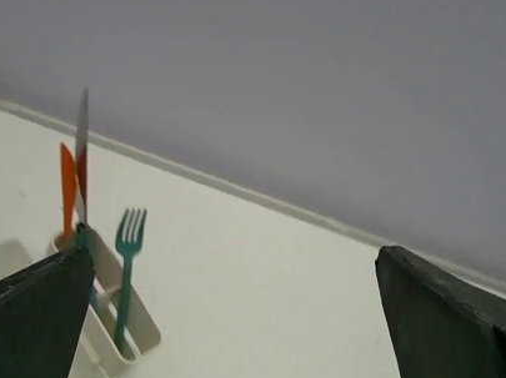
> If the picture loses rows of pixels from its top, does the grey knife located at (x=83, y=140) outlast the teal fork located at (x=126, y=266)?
no
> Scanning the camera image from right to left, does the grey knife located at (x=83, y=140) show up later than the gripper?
yes
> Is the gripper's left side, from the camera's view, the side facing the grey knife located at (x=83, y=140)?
yes
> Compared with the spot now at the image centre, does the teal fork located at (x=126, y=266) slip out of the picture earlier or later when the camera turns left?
later
